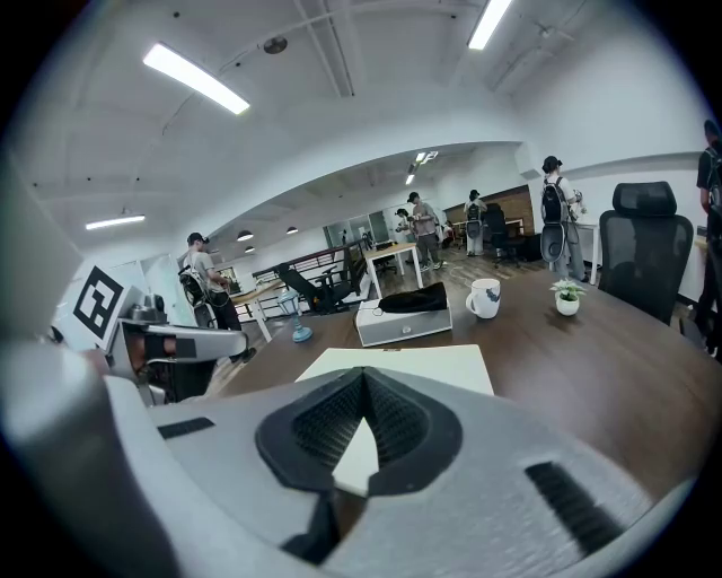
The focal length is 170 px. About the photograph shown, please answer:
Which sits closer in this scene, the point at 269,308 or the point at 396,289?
the point at 396,289

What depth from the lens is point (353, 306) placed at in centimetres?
262.0

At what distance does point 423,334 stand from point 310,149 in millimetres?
2977

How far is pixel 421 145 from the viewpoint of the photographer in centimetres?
199.2

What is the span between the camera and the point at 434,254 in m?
3.408

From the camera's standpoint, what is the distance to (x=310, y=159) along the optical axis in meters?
2.216

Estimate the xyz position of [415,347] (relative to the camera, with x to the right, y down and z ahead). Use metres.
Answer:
(0.130, 0.153, 0.393)

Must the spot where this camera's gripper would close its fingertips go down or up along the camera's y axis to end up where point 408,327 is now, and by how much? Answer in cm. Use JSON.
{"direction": "down", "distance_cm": 5.6}

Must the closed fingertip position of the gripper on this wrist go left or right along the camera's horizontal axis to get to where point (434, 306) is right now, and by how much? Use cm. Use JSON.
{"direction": "right", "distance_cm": 18.0}

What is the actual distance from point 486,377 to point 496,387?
0.073m

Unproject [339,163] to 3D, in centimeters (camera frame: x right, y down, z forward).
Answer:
(-35.6, -182.3, 221.2)

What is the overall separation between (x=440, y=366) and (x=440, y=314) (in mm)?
174

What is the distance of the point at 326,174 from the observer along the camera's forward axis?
2.281 m

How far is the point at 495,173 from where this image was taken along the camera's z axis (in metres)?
2.600

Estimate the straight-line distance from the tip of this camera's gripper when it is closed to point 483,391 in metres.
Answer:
0.203

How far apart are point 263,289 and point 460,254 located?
14.172 ft

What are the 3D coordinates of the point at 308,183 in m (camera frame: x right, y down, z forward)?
(-0.865, -1.621, 2.411)

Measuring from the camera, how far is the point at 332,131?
2040mm

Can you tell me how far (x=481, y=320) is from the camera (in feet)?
1.327

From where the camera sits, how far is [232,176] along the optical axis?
2.314 meters

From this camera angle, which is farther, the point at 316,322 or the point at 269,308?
the point at 269,308

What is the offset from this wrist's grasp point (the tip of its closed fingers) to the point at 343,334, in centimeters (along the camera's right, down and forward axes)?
(-5.7, 11.2, 44.1)

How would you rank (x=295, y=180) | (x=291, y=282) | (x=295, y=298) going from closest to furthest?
(x=295, y=298), (x=291, y=282), (x=295, y=180)

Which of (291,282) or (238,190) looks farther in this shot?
(238,190)

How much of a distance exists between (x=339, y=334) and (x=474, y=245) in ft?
13.120

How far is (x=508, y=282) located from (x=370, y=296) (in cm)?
247.1

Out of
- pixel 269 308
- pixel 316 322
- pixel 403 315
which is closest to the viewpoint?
pixel 403 315
